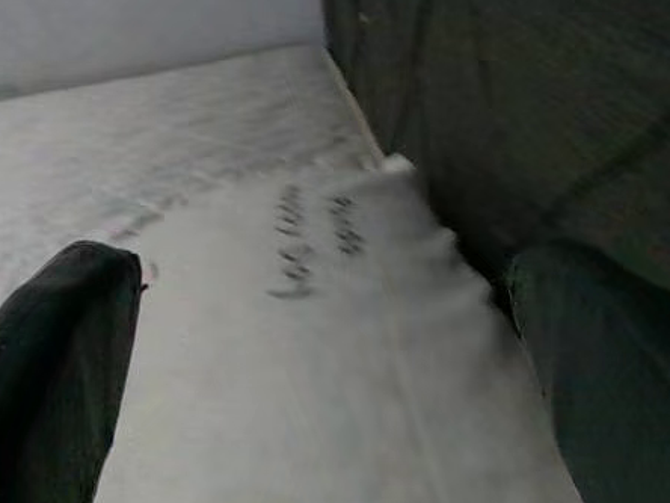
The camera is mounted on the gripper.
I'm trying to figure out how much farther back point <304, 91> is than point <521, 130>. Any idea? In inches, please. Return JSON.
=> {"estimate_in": 25.3}
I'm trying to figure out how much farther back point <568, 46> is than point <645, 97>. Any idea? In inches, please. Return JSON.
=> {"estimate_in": 2.0}
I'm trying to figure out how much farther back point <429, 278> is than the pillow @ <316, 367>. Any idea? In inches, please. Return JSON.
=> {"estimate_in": 3.0}
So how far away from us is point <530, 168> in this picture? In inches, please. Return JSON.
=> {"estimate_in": 15.9}
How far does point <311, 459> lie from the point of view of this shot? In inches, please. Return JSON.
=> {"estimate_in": 11.8}
